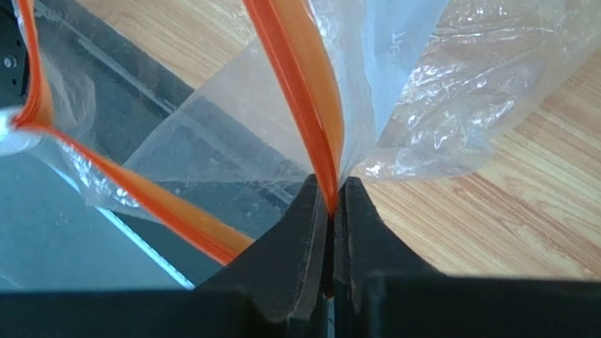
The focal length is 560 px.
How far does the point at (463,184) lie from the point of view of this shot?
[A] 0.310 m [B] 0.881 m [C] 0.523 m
A
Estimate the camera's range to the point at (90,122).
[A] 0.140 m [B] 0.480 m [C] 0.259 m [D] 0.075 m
B
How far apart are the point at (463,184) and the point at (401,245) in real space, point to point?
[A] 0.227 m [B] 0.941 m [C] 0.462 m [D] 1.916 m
A
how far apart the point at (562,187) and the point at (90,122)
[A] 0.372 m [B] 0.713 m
A
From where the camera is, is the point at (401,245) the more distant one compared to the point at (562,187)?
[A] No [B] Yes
A
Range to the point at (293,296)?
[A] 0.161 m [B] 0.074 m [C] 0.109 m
B
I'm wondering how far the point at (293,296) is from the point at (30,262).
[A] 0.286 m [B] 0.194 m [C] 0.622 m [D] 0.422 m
C
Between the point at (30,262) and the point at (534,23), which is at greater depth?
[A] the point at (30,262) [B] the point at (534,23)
A
